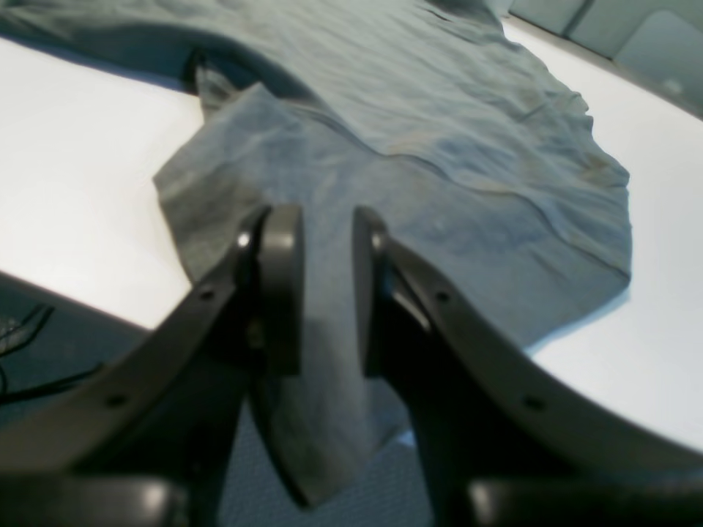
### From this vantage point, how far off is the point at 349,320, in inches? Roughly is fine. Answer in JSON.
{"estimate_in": 5}

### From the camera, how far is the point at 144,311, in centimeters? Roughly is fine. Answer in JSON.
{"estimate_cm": 11}

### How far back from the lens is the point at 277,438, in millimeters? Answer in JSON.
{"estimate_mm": 106}

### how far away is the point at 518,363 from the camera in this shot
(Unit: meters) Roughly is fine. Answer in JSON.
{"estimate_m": 0.07}

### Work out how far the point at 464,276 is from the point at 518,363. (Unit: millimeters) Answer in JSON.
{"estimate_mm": 108}

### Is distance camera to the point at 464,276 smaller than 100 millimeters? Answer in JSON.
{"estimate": false}

